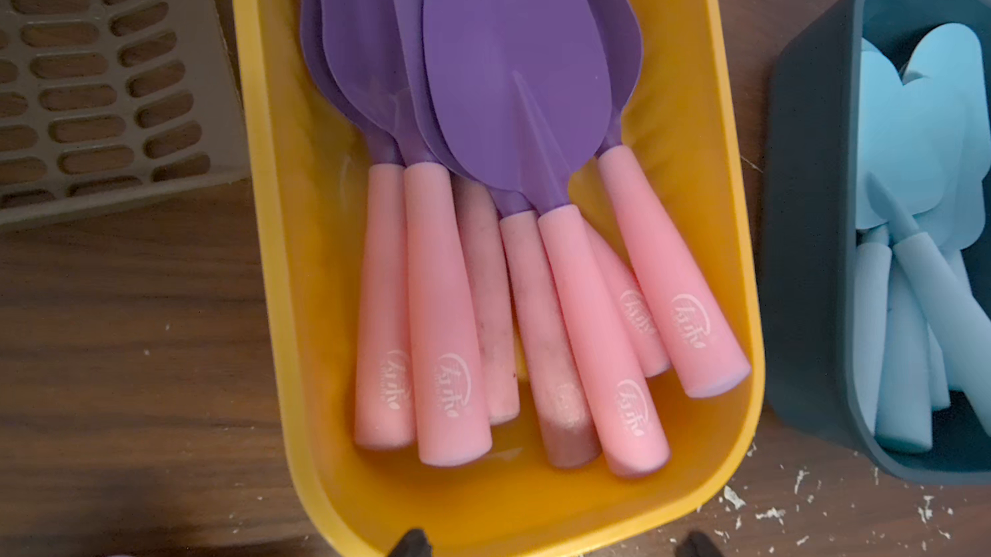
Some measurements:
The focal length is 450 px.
Approach-axis distance from fingertips to the purple shovel seen at (702, 346), please. Give it in meters. Return JSON.
=> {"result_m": 0.075}
the yellow box seen at (506, 515) less than 0.09 m from the end effector fingertips
Return JSON.
=> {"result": true}
How far left/right must the TCP travel to sit in line with the purple shovel seen at (702, 346) (meters)? Return JSON. Count left as positive.
=> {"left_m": -0.058}
